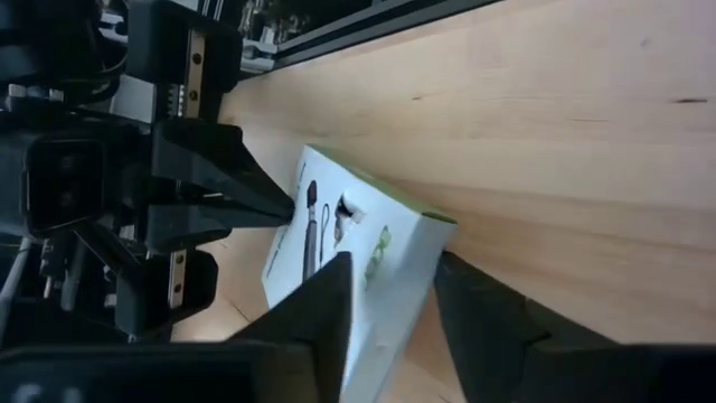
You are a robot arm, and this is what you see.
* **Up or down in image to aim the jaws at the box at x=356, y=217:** Up.
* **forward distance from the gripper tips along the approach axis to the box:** 0.016 m.
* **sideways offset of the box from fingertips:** Left 0.012 m.
